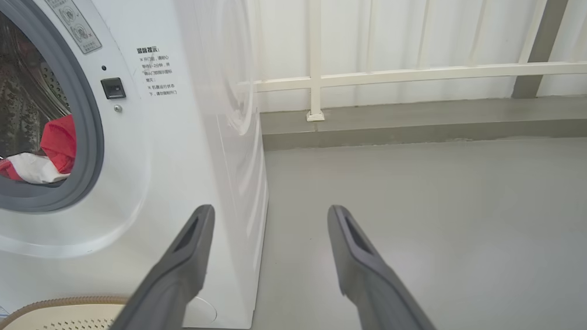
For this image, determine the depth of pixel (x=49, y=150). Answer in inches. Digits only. 16.1
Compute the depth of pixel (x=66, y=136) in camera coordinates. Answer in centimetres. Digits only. 40.7
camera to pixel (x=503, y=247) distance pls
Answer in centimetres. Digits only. 70.8
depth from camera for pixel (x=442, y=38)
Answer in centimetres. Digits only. 121.2
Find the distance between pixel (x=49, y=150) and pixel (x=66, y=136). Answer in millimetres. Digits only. 40
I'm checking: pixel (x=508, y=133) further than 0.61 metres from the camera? Yes
